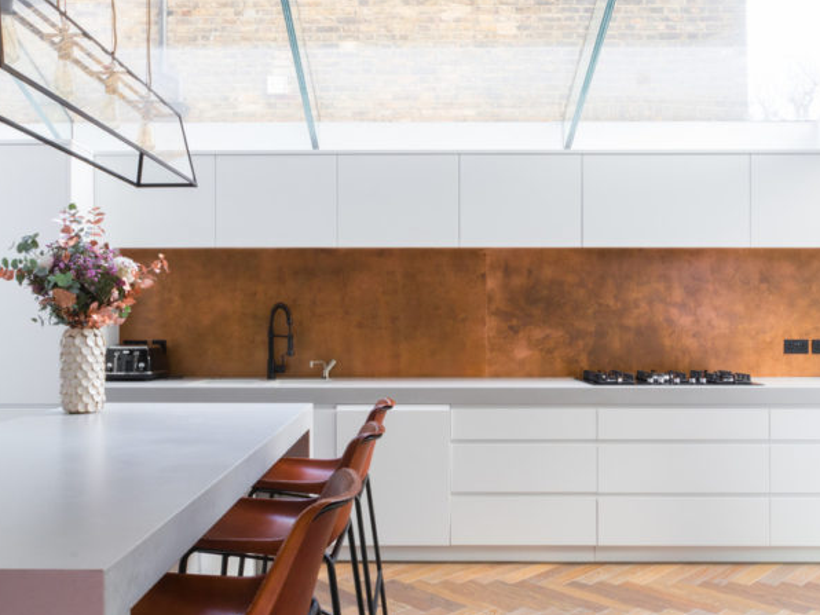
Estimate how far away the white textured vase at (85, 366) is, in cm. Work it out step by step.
Opposite edges: (82, 328), (82, 413)
Physical size ≈ 29.3 cm
Size in pixels = 413 − 328 = 85 px
Focal length ≈ 730 px
Depth = focal length × physical size ÷ size in pixels = 730 × 29.3 ÷ 85 = 251.6 cm
